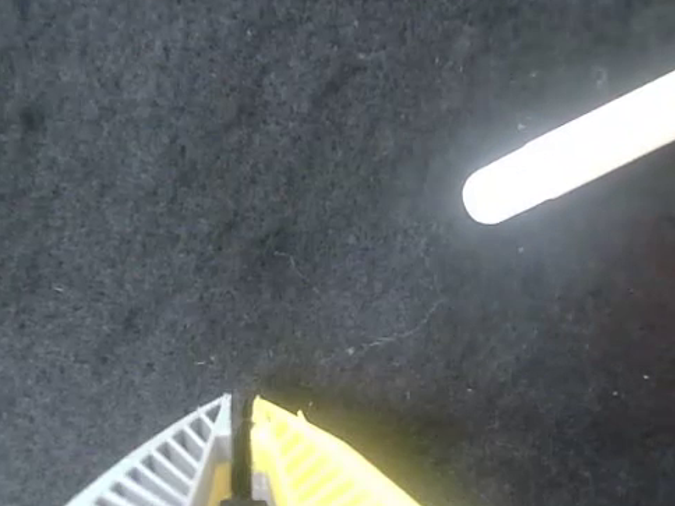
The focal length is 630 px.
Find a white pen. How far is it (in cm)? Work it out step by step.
Pixel: (615, 134)
Edges: (609, 103), (636, 158)
Size in pixels = √((636 − 609)² + (158 − 103)²) = 61 px
True size ≈ 1.3 cm
Distance from the camera = focal length × true size ÷ size in pixels = 630 × 1.3 ÷ 61 = 13.4 cm
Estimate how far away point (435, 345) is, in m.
0.143
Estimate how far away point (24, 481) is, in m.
0.153
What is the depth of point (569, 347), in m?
0.140
